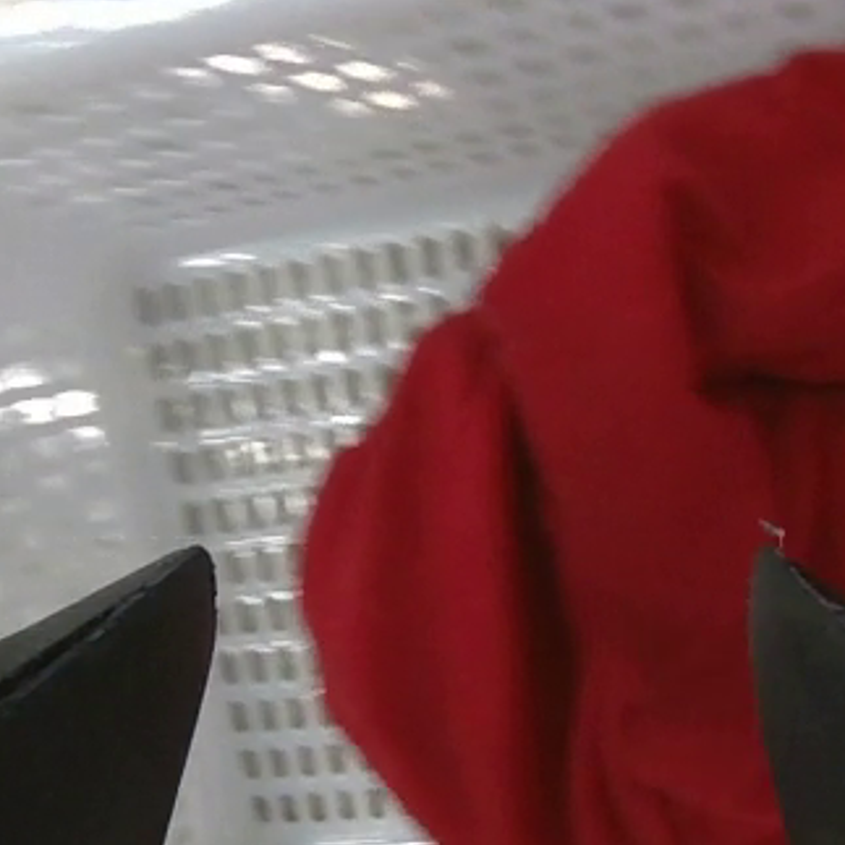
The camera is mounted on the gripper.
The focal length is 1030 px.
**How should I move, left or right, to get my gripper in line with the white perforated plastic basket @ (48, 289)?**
left

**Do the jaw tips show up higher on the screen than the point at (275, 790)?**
yes

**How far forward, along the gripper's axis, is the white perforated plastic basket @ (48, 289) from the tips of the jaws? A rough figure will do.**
roughly 12 cm

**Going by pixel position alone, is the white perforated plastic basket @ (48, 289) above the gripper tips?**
yes

